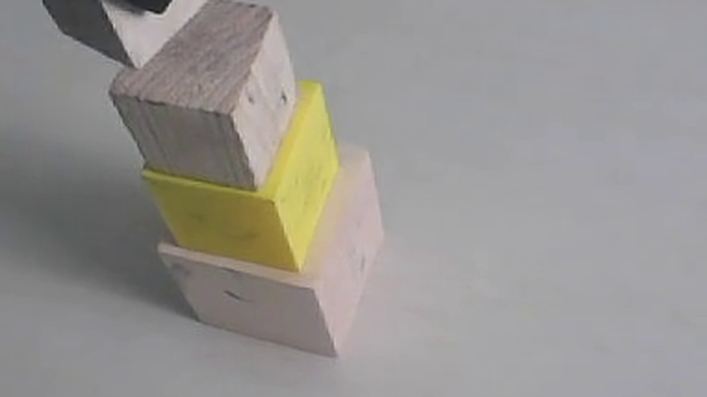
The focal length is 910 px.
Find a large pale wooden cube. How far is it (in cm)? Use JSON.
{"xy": [303, 308], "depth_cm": 42.9}
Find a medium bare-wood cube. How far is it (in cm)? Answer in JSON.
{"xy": [208, 104], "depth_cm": 31.8}
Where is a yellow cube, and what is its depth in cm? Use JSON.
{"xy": [262, 225], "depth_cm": 37.7}
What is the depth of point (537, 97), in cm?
52.5
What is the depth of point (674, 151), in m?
0.493
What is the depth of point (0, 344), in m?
0.516
